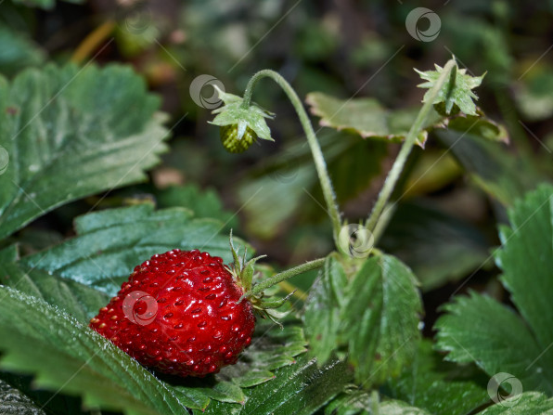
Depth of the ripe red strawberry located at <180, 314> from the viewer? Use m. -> 0.104
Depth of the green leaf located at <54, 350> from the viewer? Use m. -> 0.091
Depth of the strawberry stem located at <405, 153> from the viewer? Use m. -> 0.098
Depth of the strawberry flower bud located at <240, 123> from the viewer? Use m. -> 0.109
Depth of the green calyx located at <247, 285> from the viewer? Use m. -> 0.106
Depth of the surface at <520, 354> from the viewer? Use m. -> 0.126
